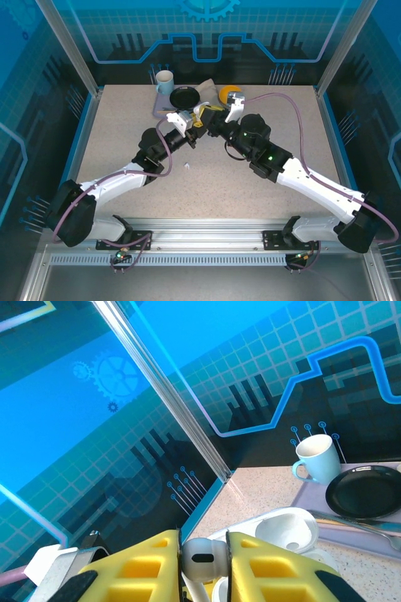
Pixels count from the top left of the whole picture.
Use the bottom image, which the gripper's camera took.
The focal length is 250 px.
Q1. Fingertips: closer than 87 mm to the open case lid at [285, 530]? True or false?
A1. True.

